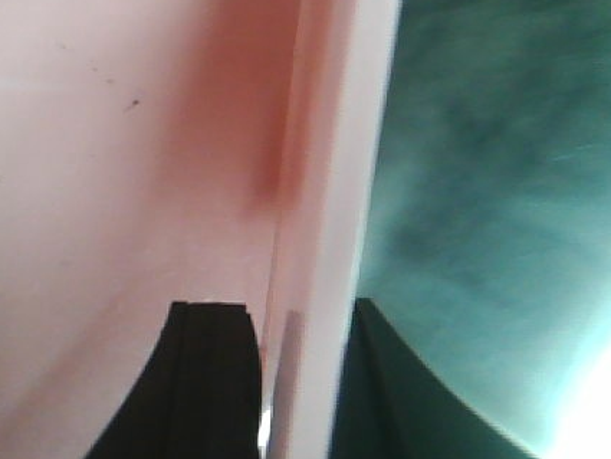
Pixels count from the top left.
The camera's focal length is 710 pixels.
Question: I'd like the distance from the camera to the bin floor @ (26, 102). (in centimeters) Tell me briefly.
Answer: Around 19.2 cm.

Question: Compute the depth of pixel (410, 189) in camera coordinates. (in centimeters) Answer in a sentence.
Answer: I'd estimate 23.2 cm.

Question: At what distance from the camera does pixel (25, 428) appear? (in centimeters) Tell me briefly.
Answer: About 19.2 cm.

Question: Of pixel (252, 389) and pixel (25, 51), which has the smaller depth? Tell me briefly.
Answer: pixel (252, 389)

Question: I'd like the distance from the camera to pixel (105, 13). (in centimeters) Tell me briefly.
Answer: Around 18.7 cm.

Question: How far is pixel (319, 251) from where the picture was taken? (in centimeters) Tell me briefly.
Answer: Estimated at 10.9 cm.

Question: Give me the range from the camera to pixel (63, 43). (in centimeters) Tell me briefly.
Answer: Somewhere near 18.8 cm.

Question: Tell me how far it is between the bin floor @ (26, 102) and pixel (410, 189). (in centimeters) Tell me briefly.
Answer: About 12.0 cm, straight-line.

